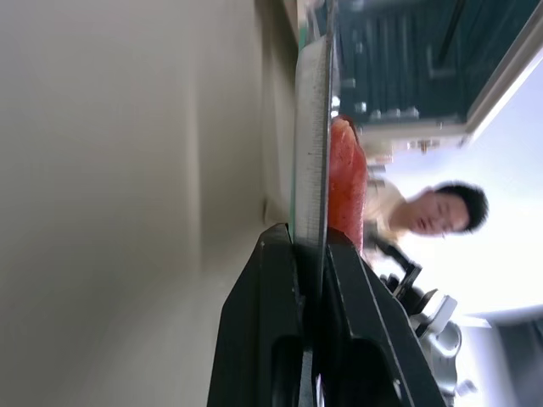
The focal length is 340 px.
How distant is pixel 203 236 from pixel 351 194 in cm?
6.4

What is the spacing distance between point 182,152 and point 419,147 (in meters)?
0.39

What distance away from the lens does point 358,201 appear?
0.11 metres

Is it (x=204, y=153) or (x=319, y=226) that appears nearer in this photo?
(x=319, y=226)

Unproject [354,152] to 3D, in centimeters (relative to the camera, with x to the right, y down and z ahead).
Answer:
(2.7, -1.7, 10.7)

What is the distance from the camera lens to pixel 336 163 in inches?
4.13

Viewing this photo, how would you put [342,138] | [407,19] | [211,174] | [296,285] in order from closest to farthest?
[296,285] → [342,138] → [211,174] → [407,19]

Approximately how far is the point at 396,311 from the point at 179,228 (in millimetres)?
86

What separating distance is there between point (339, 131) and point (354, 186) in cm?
1.8

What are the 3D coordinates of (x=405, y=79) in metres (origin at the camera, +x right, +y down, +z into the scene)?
(0.169, -0.158, 0.416)

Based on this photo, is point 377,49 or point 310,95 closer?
point 310,95

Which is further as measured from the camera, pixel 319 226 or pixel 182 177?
pixel 182 177

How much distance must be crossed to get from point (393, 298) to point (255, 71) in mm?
160

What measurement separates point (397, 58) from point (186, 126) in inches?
14.99

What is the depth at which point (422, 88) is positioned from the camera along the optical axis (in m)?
0.41

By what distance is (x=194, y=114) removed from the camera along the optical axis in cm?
13.5

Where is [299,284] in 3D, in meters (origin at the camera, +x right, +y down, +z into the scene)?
(0.006, 0.017, 0.070)

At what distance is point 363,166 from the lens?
111mm

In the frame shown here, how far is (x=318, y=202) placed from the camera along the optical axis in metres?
0.07

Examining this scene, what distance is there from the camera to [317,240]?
0.07 metres

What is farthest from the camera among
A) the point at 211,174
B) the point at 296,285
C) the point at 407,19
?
the point at 407,19

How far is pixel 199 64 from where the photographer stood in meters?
0.14

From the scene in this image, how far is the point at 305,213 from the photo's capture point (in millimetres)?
69
